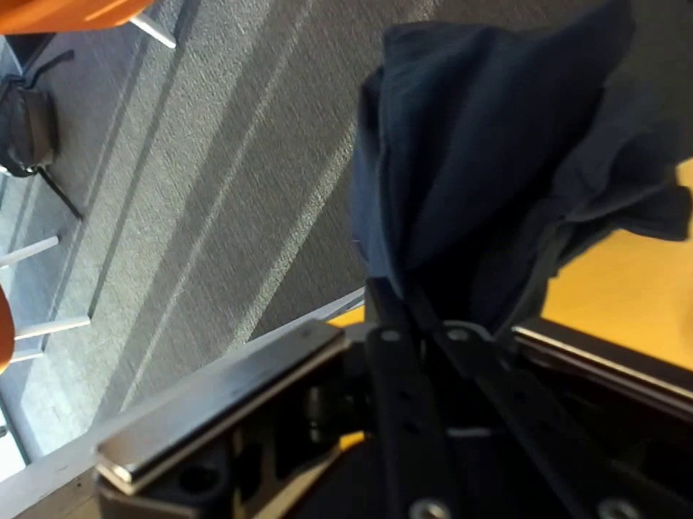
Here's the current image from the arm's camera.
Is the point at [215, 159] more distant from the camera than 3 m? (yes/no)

no

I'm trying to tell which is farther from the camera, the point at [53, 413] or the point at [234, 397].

The farther one is the point at [53, 413].

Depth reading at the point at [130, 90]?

Roughly 2.02 m.

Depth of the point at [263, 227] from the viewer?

Approximately 1.84 m.

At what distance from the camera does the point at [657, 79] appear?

That's 1.22 m.

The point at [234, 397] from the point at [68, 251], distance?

They're about 2.63 m apart.

